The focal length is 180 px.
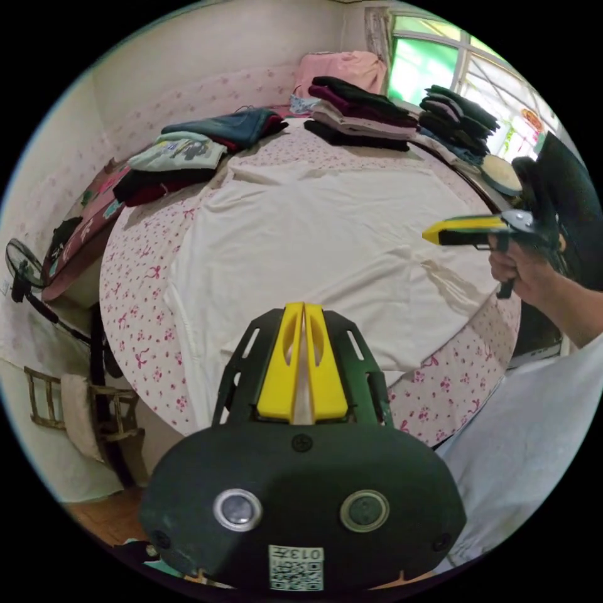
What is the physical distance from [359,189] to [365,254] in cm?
17.9

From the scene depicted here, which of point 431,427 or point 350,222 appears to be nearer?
point 431,427

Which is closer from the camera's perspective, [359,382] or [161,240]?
[359,382]

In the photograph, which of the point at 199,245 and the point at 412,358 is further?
the point at 199,245

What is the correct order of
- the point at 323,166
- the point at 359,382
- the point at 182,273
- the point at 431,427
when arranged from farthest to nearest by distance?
the point at 323,166 → the point at 182,273 → the point at 431,427 → the point at 359,382

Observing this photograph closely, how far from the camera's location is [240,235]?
24.0 centimetres

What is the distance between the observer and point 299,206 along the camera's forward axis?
0.271 metres

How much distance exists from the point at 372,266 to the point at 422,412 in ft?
0.636

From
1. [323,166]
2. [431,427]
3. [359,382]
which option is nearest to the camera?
[359,382]

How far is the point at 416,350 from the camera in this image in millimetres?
177

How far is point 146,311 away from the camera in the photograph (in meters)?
0.194

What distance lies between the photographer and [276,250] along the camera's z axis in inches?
9.08

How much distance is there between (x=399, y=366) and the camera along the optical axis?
168 mm

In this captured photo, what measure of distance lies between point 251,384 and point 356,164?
0.511 m

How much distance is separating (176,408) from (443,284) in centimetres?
39.2

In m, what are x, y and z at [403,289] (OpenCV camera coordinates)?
(0.130, -0.021, 0.210)

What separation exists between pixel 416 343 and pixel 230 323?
21.7cm

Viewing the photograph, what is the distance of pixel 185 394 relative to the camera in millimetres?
158

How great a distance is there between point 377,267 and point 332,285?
72 millimetres

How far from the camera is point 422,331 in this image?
187 mm

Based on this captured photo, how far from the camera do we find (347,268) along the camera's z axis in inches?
8.69

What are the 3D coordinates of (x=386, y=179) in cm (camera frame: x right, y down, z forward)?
(19.6, -29.7, 33.0)

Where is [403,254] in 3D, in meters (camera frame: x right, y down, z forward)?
(0.149, -0.076, 0.234)
